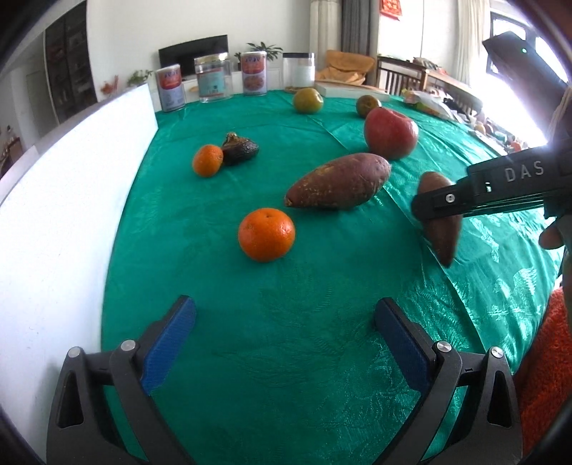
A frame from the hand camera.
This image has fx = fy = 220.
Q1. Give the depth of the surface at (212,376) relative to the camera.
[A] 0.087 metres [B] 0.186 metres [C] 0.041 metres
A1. A

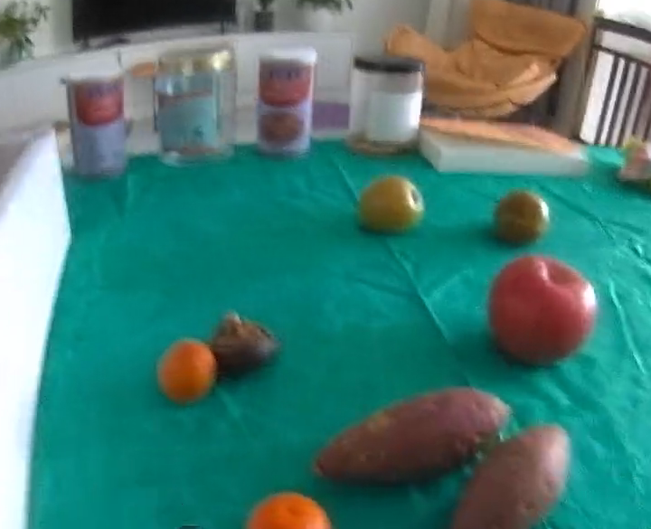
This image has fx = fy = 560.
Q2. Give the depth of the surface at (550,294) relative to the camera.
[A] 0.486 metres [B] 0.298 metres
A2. B

